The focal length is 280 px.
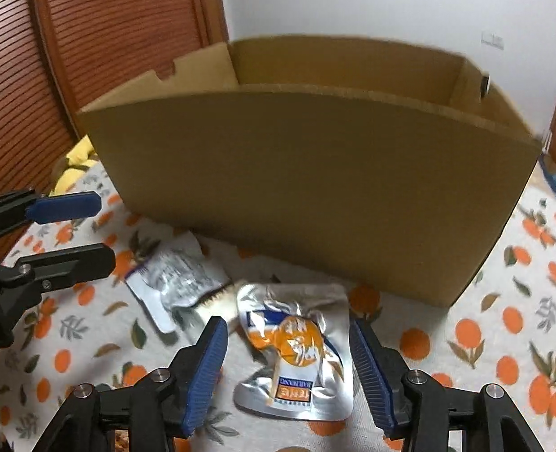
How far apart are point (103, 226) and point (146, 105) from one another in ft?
0.592

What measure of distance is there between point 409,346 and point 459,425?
0.087m

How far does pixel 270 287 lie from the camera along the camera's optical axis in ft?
0.543

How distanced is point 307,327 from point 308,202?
0.224 feet

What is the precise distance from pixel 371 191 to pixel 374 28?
1975mm

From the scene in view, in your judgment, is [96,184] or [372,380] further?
[96,184]

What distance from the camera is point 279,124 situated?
0.113 meters

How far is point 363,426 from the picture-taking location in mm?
110

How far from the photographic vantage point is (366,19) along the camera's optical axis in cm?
141.9

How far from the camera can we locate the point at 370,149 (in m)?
0.103

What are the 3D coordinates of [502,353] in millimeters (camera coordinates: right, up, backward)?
(143, -77, -118)

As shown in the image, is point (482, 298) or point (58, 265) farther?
point (482, 298)

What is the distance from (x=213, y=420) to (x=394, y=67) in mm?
357

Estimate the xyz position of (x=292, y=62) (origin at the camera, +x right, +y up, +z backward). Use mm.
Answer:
(16, 208, -306)

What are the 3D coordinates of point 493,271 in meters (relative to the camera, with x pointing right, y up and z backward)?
(0.165, -0.031, -0.162)

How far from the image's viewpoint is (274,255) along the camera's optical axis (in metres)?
0.196

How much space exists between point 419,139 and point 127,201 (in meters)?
0.260

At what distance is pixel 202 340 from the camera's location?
98mm

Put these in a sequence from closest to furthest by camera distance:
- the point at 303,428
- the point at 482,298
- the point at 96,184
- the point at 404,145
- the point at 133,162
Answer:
the point at 404,145
the point at 303,428
the point at 482,298
the point at 133,162
the point at 96,184

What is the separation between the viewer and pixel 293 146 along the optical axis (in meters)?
0.119

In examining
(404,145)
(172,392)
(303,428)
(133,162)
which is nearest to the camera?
(172,392)

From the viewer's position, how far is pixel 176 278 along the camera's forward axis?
0.568 feet

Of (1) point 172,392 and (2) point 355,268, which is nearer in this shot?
(1) point 172,392
